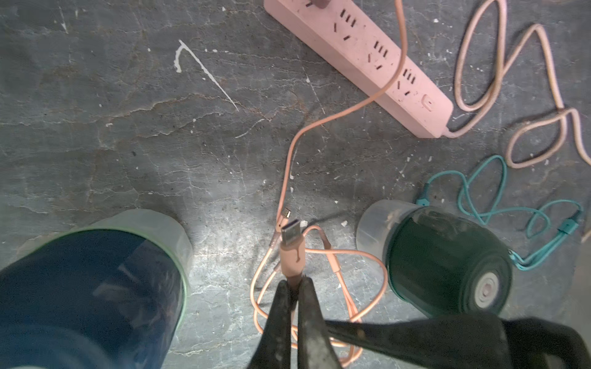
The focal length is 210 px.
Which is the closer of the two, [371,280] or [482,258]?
[482,258]

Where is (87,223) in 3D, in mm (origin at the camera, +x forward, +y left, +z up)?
(168, 168, -36)

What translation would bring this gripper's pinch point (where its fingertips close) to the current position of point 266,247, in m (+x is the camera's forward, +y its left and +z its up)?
(0.121, 0.029, -0.020)

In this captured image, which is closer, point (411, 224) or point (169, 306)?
point (169, 306)

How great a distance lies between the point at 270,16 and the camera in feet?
0.634

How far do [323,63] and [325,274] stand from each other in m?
0.218

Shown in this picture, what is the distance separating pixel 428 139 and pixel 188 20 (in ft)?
0.952

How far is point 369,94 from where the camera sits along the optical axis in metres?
0.227

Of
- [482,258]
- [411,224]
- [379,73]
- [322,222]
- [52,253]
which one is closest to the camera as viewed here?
[52,253]

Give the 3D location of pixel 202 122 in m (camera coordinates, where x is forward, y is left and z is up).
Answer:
(0.185, 0.083, 0.045)

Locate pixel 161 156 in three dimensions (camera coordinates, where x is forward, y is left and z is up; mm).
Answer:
(179, 115, 16)

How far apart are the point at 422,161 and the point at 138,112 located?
1.026 feet

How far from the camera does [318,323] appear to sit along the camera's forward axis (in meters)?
0.071

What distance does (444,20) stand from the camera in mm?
255

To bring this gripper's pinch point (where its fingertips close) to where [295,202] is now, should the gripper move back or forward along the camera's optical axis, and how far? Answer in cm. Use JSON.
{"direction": "forward", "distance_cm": 12.5}

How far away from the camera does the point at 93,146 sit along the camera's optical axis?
0.164 metres

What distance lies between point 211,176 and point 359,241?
0.567ft

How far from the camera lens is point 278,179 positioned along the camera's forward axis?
21.2cm

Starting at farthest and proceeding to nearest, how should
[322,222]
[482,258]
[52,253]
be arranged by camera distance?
[322,222] > [482,258] > [52,253]

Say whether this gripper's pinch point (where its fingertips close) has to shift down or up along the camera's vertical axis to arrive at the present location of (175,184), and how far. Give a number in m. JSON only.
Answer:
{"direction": "up", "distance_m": 0.044}

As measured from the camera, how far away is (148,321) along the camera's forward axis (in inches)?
3.80

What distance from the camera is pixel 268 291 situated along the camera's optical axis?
22.2 cm

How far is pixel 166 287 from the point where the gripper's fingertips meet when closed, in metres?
0.073

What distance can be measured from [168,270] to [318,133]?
0.169 m

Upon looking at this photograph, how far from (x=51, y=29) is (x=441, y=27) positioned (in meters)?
0.381

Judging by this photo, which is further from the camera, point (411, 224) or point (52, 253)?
point (411, 224)

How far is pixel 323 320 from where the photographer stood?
0.240 feet
